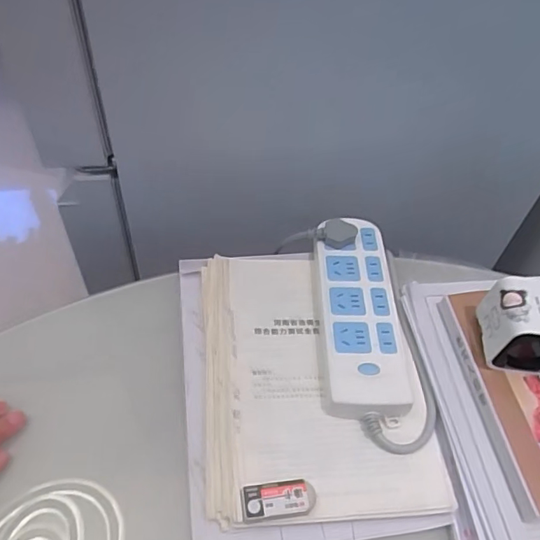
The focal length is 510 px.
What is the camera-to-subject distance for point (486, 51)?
0.62m

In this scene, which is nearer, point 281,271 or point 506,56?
point 281,271

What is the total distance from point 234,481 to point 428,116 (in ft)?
1.84

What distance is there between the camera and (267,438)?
44.2 centimetres

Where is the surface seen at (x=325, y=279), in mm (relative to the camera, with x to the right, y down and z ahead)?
(58, 10, 525)

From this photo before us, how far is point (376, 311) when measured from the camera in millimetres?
500

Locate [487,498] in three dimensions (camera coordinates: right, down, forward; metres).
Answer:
(0.174, 0.183, 0.408)

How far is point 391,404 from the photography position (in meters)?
0.44

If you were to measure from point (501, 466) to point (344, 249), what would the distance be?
250 millimetres

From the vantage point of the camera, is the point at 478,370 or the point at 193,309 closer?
the point at 478,370

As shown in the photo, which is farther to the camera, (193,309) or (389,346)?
(193,309)

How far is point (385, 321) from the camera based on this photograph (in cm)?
49.3

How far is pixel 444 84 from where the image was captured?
669mm

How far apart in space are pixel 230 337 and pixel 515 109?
1.763ft

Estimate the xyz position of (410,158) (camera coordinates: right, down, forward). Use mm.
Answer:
(220, -174, 795)

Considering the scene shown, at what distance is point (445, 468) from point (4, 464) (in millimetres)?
371

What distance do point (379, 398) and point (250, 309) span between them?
0.16 metres

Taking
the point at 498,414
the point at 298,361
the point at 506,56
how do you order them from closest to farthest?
the point at 498,414
the point at 298,361
the point at 506,56

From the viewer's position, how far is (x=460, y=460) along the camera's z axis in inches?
16.98

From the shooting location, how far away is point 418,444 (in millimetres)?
445

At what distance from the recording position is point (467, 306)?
48.9cm

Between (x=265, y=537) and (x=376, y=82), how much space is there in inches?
20.92

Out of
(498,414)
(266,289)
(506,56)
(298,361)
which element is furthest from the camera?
(506,56)
